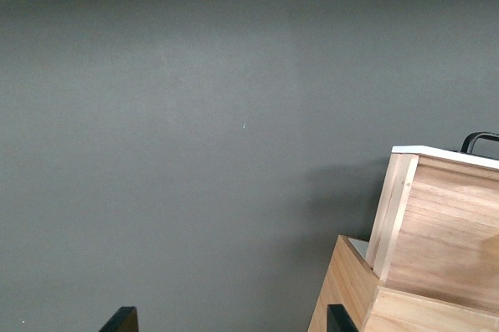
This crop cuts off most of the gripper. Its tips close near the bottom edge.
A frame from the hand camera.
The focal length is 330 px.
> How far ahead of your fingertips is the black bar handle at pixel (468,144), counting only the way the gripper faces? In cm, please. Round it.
25cm
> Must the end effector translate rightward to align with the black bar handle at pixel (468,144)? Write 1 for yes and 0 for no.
1
